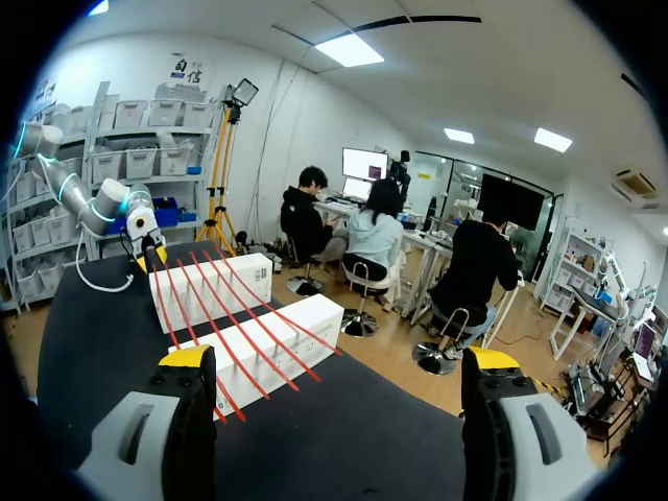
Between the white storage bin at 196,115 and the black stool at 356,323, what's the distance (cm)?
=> 223.1 cm
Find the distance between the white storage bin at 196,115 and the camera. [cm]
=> 126.8 cm
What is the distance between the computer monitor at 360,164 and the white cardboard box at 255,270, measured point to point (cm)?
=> 229.9 cm
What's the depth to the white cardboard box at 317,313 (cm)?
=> 34.1 cm
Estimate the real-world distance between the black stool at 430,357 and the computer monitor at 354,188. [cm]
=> 203.8 cm
